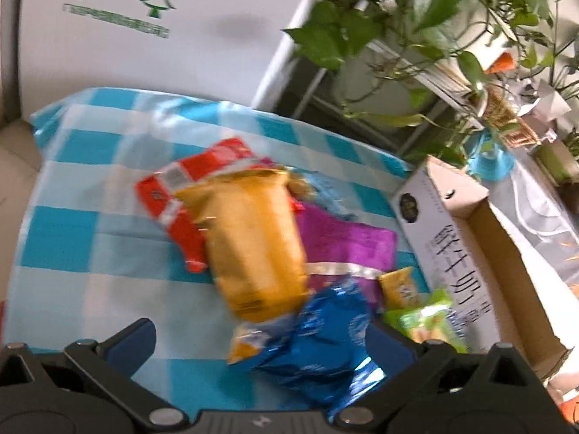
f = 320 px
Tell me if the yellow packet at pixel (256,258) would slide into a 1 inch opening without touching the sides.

no

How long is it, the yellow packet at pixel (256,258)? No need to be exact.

4 inches

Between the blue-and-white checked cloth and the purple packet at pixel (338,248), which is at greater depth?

the purple packet

